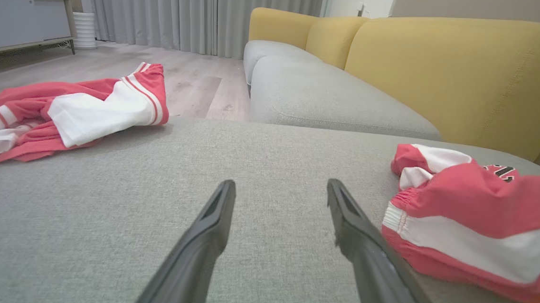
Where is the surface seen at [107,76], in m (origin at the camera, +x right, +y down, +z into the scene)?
(-1.261, -0.582, 1.861)

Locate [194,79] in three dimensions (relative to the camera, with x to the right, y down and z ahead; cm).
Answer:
(-66.4, -63.7, 212.9)

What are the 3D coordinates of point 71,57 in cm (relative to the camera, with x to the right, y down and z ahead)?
(-187.4, -89.3, 225.0)

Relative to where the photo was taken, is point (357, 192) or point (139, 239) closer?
point (139, 239)

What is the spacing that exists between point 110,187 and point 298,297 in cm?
19.3

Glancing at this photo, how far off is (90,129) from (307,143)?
0.896ft

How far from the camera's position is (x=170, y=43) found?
3399 mm

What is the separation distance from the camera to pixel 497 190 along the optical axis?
131 millimetres

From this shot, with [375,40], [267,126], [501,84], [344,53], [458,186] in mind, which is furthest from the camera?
[344,53]

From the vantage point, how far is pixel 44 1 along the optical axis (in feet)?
6.302

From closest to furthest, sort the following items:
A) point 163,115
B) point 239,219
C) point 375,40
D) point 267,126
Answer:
point 239,219, point 163,115, point 267,126, point 375,40

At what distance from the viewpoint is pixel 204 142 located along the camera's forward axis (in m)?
0.317

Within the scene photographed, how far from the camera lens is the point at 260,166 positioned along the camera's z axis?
27.6 cm

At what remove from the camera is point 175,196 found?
8.50 inches

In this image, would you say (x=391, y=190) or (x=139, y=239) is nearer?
(x=139, y=239)

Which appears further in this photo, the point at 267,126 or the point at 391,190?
the point at 267,126

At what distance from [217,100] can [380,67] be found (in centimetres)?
106.4

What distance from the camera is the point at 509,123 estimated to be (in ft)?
1.997

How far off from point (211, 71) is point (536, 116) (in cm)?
246.2

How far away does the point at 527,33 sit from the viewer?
0.560 m

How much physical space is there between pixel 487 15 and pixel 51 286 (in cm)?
150.9

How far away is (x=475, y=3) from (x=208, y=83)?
5.951 feet

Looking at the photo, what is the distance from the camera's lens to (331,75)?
1.051m
